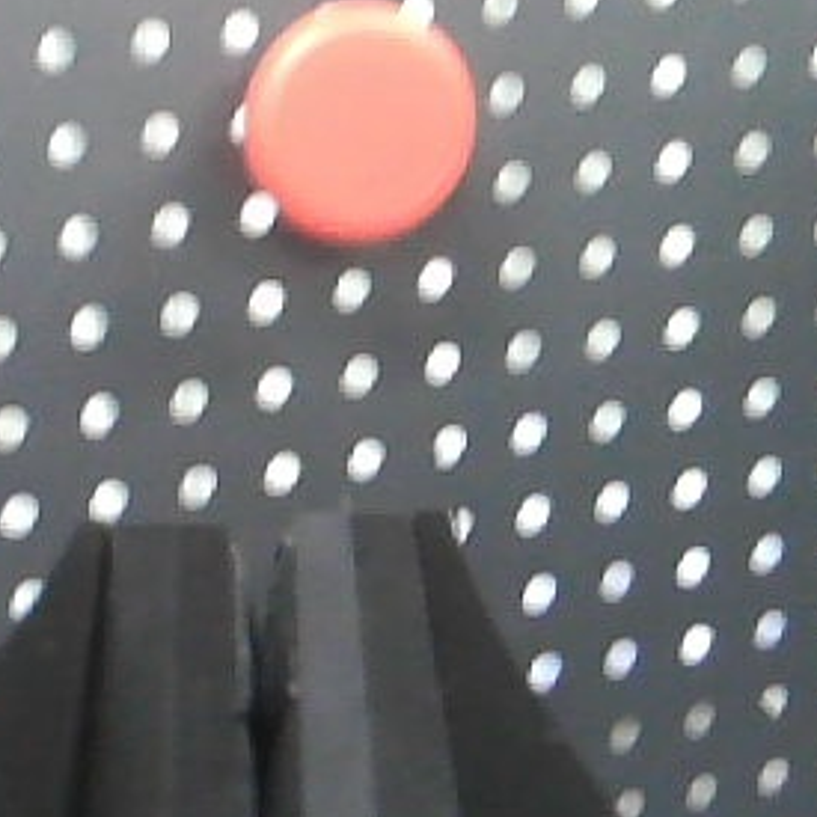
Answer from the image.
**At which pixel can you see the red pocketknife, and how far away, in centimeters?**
red pocketknife not found

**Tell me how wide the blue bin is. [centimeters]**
blue bin not visible

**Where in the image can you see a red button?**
[357, 123]

